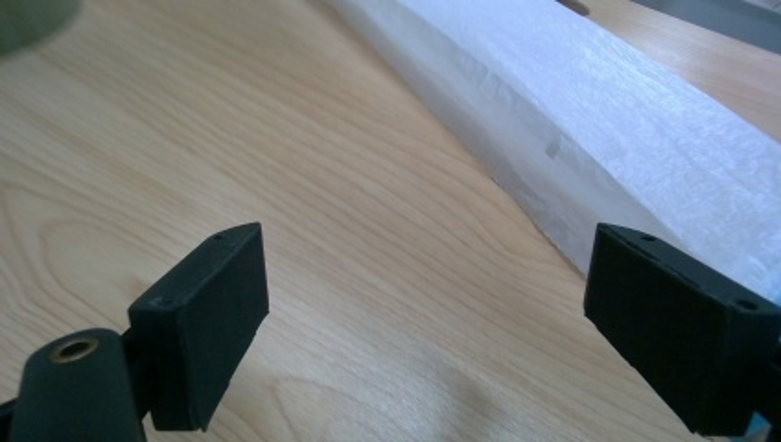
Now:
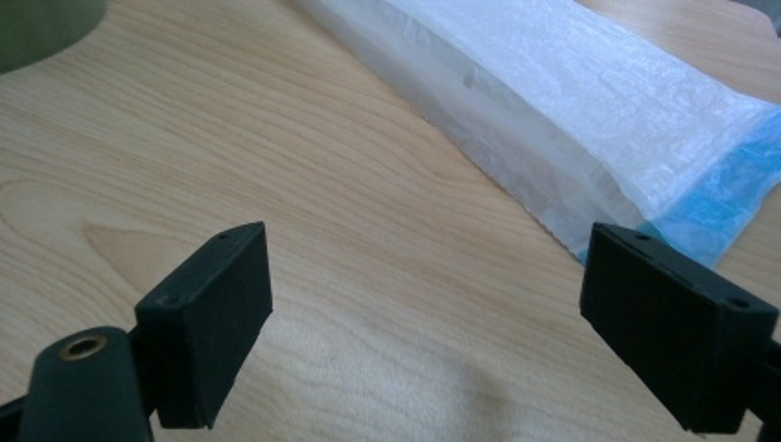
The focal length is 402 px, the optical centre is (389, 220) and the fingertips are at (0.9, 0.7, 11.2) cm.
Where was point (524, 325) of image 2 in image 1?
out of view
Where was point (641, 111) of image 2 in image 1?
[723, 188]
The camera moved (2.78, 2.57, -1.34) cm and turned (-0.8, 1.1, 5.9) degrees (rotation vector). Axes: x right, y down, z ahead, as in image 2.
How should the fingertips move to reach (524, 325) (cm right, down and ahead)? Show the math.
Same point in image 1: out of view, so can't triangulate
Depth by eye ≈ 14.0 cm
Right of the camera = (x - centre x) · depth / focal length = (524 - 389) · 14.0 / 402 = 4.7 cm
Down from the camera = (y - centre y) · depth / focal length = (325 - 220) · 14.0 / 402 = 3.7 cm
From the fingertips = (right, down, depth) - fingertips = (4.7, 3.7, 14.0) - (0.9, 0.7, 11.2) = (3.8, 3.0, 2.8) cm
Is that point where the fingertips would close? no
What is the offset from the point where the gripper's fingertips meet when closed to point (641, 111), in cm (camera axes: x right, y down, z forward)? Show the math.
Same point in image 1: (723, 188)
Lens distortion: small
Corrected for the turn = (723, 188) rotated by (0.8, -1.1, -5.9) degrees = (706, 150)
Disparity in x = 706 - 641 = 65 px
Pixels from centre = 706 - 389 = 317 px
Depth = (focal length · move right - pixels from centre · move ahead) / disparity = (402 · 2.78 - 317 · (-1.34)) / 65 = (1117.56 - (-424.78)) / 65 = 1542.34 / 65 = 23.7 cm
Right of the camera ≈ 15.0 cm
Down from the camera ≈ -6.5 cm
From the fingertips = (right, down, depth) - fingertips = (15.0, -6.5, 23.7) - (0.9, 0.7, 11.2) = (14.1, -7.2, 12.5) cm
Is that point where the fingertips would close? no
